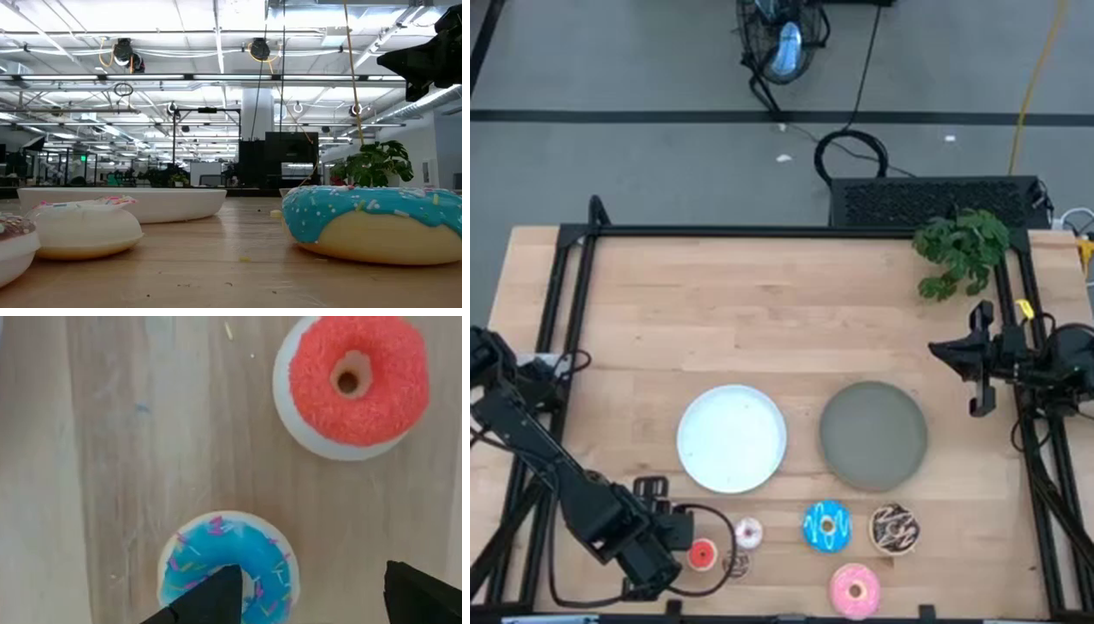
Q1. Is the tiny blue donut at (225, 545) or the tiny red donut at (350, 382) nearer my end effector?
A1. tiny blue donut

